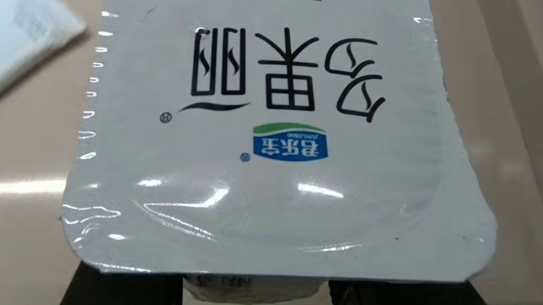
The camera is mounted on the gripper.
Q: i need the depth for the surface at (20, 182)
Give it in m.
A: 0.219
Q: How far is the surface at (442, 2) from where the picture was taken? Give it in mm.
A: 275
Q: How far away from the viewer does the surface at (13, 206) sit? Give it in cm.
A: 21.5
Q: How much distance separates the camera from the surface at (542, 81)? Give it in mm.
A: 234
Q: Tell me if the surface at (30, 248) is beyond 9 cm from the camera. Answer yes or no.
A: Yes.
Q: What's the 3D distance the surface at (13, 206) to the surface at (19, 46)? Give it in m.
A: 0.093
